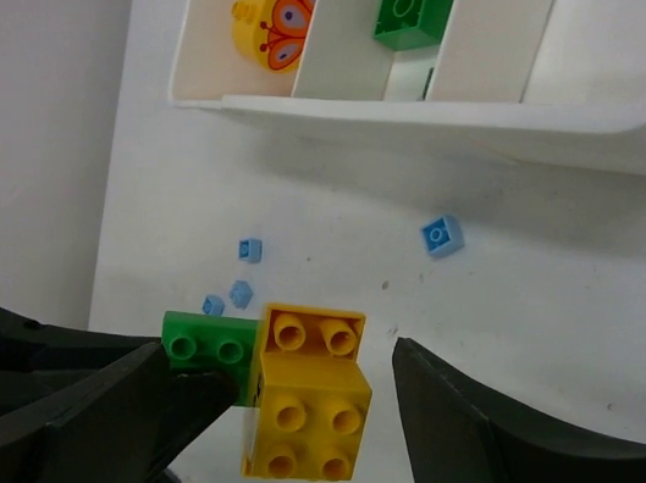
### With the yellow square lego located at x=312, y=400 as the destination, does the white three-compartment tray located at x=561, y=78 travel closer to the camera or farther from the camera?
closer

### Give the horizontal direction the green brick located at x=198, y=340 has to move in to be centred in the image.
right

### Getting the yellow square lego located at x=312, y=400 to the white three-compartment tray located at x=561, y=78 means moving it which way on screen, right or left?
right

